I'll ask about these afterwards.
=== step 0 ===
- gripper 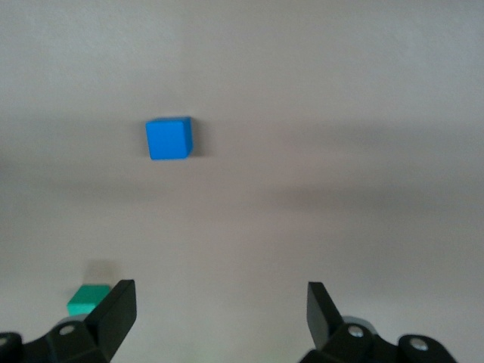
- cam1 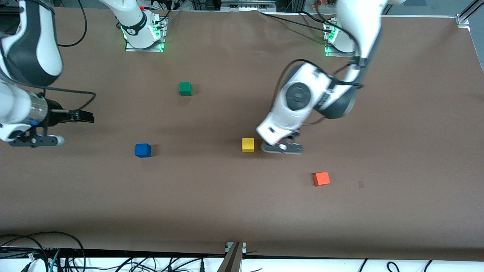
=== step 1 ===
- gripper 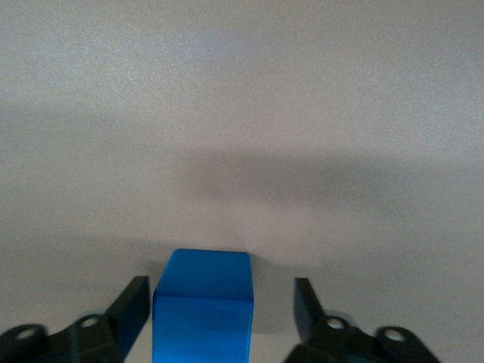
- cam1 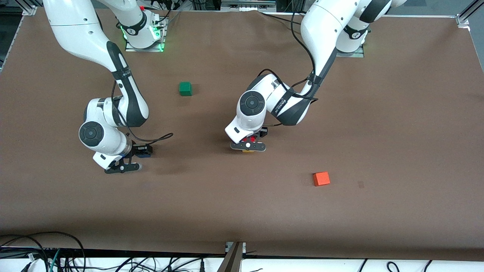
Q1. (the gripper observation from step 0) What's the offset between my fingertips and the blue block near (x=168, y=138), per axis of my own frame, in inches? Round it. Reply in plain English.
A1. The arm brings its fingertips to the blue block near (x=168, y=138) by translating the gripper 3 inches left, 4 inches up and 9 inches forward.

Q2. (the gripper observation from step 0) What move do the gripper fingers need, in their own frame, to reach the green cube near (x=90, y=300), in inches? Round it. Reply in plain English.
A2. The gripper-frame move from the fingertips to the green cube near (x=90, y=300) is 10 inches left, 7 inches down and 12 inches forward.

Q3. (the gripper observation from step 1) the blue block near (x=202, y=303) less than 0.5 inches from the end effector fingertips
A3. no

